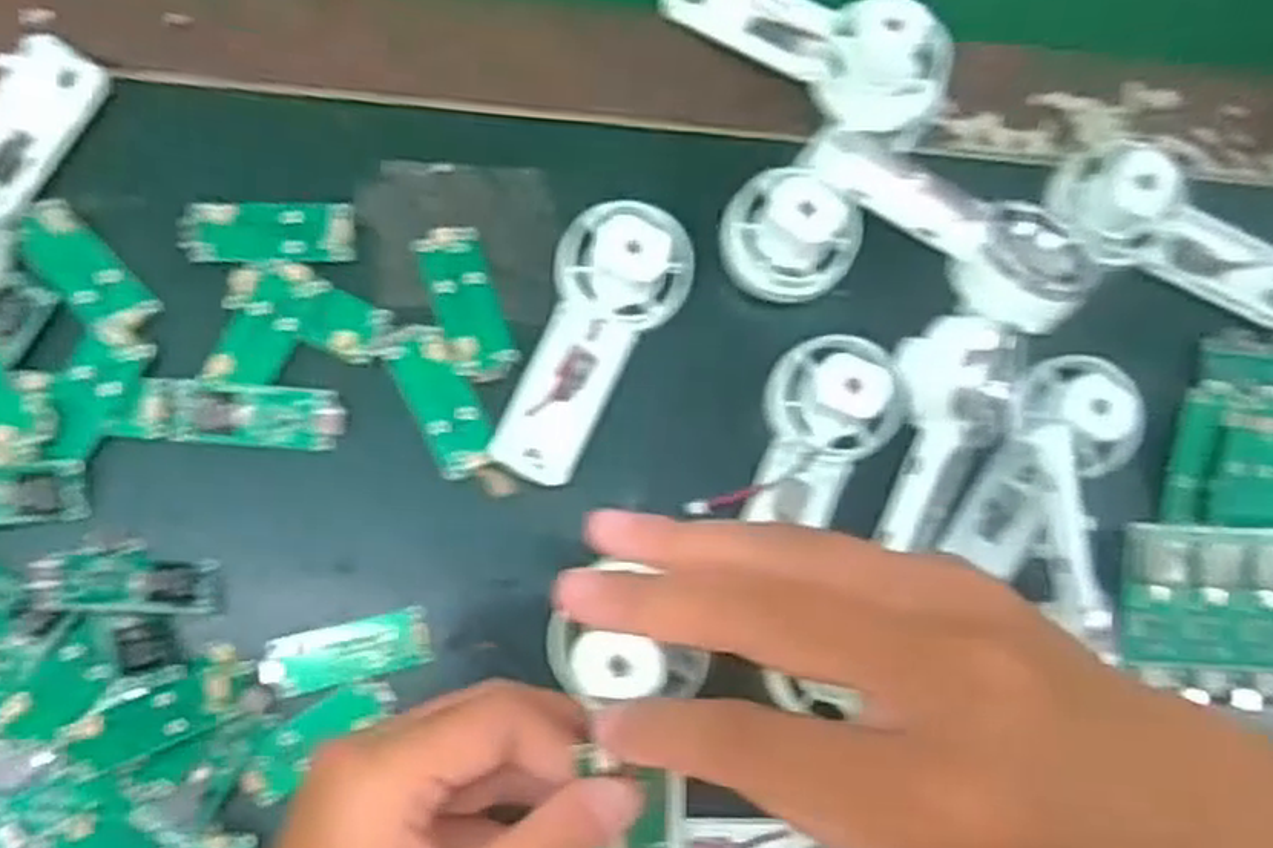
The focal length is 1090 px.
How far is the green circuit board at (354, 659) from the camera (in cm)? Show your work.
Edges: (257, 676), (431, 636)
Physical size ≈ 5.7 cm
Apparent size = √((431 − 257)² + (676 − 636)²) = 179 px
Distance from the camera = focal length × physical size / apparent size = 1090 × 5.7 / 179 = 34.7 cm
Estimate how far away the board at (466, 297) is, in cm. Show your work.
Edges: (437, 228), (492, 384)
Physical size ≈ 5.4 cm
Apparent size = √((492 − 437)² + (384 − 228)²) = 165 px
Distance from the camera = focal length × physical size / apparent size = 1090 × 5.4 / 165 = 35.7 cm
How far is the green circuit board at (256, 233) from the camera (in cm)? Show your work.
Edges: (178, 233), (356, 233)
Physical size ≈ 5.8 cm
Apparent size = 356 − 178 = 178 px
Distance from the camera = focal length × physical size / apparent size = 1090 × 5.8 / 178 = 35.5 cm
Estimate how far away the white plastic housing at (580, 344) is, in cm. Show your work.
Edges: (644, 204), (548, 488)
Physical size ≈ 9.5 cm
Apparent size = √((644 − 548)² + (488 − 204)²) = 300 px
Distance from the camera = focal length × physical size / apparent size = 1090 × 9.5 / 300 = 34.5 cm
